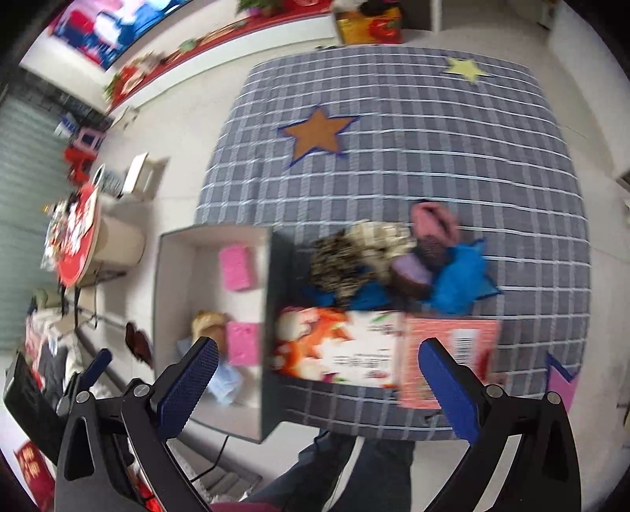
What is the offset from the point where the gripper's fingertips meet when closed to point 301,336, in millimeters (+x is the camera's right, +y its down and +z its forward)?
(-21, 43, 153)

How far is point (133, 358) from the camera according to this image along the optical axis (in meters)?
1.196

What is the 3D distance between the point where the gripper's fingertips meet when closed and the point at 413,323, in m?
0.086

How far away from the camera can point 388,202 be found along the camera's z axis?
338mm

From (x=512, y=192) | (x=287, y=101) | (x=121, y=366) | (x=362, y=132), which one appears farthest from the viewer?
(x=121, y=366)

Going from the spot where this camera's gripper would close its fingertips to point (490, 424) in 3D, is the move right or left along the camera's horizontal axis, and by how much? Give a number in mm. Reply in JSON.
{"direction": "right", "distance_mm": 51}

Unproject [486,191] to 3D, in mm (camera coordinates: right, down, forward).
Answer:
(261, -120, 295)

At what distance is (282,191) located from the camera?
0.389 m

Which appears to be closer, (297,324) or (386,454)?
(297,324)

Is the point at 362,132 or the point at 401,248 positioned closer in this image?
the point at 401,248

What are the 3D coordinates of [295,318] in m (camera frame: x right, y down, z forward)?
(-0.026, 0.060, 0.289)

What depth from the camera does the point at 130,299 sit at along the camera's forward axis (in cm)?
125.0

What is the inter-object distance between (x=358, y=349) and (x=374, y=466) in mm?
302

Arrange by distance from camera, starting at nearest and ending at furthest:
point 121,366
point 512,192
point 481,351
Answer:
point 481,351 < point 512,192 < point 121,366

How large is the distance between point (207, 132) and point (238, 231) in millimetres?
1347

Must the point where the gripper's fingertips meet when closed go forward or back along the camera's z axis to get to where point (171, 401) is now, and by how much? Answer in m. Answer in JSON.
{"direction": "back", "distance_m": 0.066}

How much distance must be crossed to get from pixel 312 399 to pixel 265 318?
6.33 inches

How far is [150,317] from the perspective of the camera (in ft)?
3.841

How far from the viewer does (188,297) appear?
1.290 feet

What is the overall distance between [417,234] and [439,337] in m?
0.153

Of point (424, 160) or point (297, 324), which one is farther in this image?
point (424, 160)

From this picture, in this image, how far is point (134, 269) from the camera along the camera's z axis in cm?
126.8

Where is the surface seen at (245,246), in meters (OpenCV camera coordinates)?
(-0.115, -0.036, 0.378)

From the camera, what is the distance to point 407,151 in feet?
1.107

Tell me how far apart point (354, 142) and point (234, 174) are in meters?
0.227

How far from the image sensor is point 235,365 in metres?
0.362

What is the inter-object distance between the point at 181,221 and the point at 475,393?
55.38 inches
